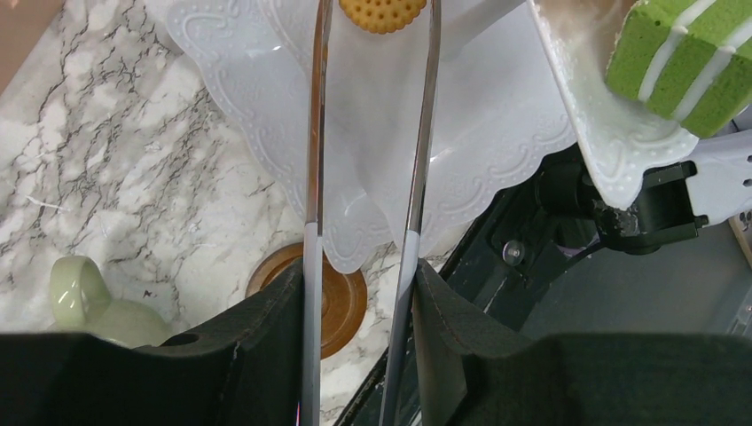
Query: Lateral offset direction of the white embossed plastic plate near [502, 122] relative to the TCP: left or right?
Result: right
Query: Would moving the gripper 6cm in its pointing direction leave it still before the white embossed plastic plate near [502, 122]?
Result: yes
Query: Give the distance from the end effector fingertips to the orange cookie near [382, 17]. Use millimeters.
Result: 120mm
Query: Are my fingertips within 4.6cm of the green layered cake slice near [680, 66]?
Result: no
